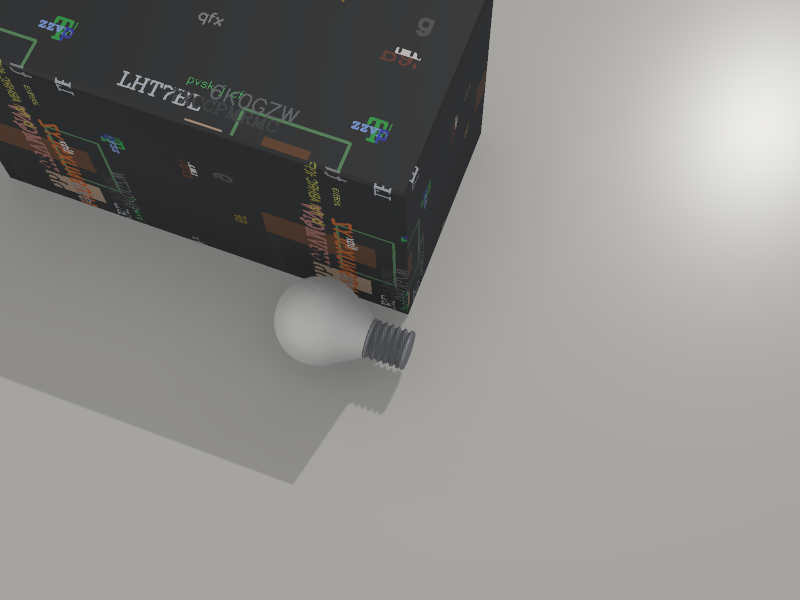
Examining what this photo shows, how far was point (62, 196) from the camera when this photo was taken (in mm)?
395

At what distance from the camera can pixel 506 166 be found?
397 millimetres

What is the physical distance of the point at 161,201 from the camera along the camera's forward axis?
368mm

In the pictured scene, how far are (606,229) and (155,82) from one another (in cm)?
14.5

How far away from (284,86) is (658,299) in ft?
0.435

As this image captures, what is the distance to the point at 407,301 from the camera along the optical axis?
36.9 cm

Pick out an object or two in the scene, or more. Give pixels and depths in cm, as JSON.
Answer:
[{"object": "bulb", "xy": [335, 326], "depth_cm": 35.3}]

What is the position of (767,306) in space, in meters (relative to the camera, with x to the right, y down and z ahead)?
(0.109, 0.002, 0.379)

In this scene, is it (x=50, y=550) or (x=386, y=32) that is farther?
(x=50, y=550)

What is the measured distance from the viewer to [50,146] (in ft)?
1.186

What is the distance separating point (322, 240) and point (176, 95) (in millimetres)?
58

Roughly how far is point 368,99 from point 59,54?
79mm

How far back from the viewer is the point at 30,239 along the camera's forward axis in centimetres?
39.0

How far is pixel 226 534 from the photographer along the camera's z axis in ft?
1.164

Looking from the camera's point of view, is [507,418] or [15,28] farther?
[507,418]

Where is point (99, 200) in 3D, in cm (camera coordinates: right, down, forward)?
(-9.1, -3.0, 38.6)

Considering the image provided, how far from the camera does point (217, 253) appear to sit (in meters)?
0.387
